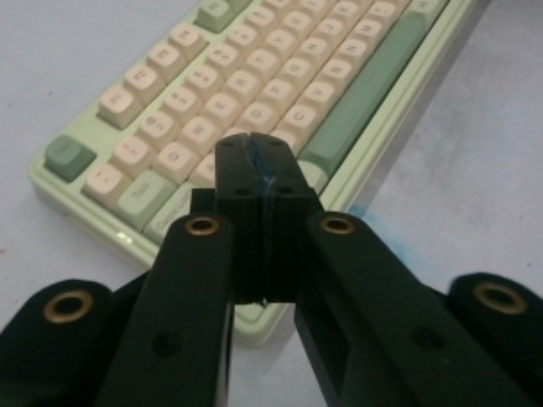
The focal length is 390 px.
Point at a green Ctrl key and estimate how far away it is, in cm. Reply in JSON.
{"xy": [67, 155], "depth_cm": 18.5}
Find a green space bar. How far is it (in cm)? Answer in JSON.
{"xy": [327, 151], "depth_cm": 18.0}
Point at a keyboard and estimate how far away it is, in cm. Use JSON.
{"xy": [298, 60], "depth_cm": 21.1}
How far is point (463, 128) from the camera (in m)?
0.21
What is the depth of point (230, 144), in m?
0.11
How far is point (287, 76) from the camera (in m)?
0.21
